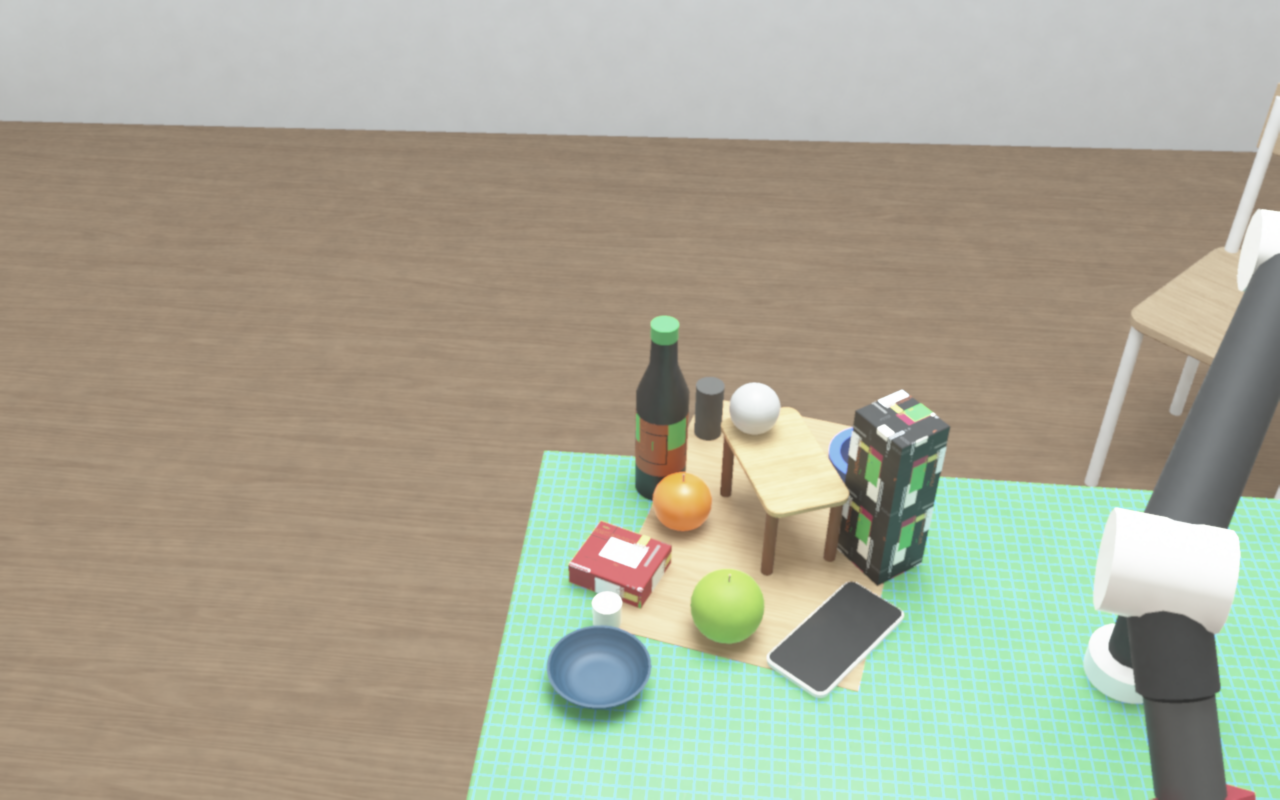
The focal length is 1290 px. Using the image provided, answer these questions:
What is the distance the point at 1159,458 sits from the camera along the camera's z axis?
118.24 inches

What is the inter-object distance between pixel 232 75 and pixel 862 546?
3380mm

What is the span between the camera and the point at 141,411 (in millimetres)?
3094

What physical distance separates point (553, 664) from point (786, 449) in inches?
13.78

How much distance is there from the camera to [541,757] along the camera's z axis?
1.225 metres

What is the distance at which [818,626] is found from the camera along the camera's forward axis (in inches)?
52.93

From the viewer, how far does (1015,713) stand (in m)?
1.272

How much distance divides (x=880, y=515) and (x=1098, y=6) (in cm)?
311.1

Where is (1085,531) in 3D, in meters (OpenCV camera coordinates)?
(0.508, 0.150, 1.475)

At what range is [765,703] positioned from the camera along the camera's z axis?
1.278 metres

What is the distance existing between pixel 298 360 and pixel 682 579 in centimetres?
208.5

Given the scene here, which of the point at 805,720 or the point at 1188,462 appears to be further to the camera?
the point at 805,720

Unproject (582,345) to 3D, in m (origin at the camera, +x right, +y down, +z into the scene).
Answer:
(-0.148, -0.140, 3.326)

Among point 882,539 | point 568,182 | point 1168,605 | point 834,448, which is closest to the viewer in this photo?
point 1168,605

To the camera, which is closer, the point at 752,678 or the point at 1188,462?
the point at 1188,462

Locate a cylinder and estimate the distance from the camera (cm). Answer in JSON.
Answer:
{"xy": [709, 408], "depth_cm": 155.8}

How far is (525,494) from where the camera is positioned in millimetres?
2881

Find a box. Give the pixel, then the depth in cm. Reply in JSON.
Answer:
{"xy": [891, 485], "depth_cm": 131.5}

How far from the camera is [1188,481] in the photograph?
0.777 meters
